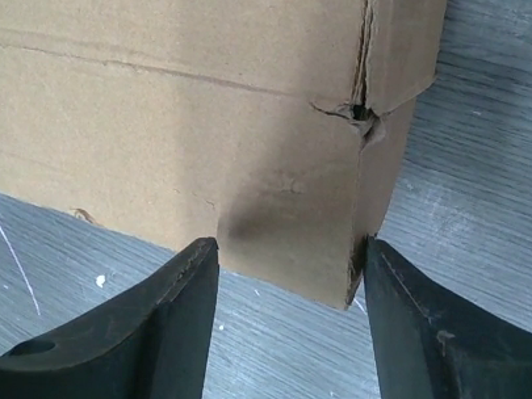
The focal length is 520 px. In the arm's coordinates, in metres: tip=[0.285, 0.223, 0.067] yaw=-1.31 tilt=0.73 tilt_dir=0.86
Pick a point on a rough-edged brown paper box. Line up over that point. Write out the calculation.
Rough-edged brown paper box: pixel (179, 53)
Spot straight below the gripper: (286, 246)
Offset right in the image: about -0.027 m
Offset up in the image: about 0.054 m
Image right, in the arm's axes = (cos(yaw), sin(yaw)) = (cos(-1.31), sin(-1.31)) = (0.258, -0.966)
Image up, in the arm's axes = (-sin(yaw), cos(yaw)) = (0.966, 0.258)
Move = offset right * image right + offset up * image up = -0.027 * (0.258, -0.966) + 0.054 * (0.966, 0.258) = (0.045, 0.040) m
Target = tip + move = (0.285, 0.223) + (0.045, 0.040) = (0.330, 0.263) m
Distance to move = sqrt(0.045^2 + 0.040^2) = 0.060 m
Lined up before the move (within 0.02 m)? 0.060 >= 0.02, so no
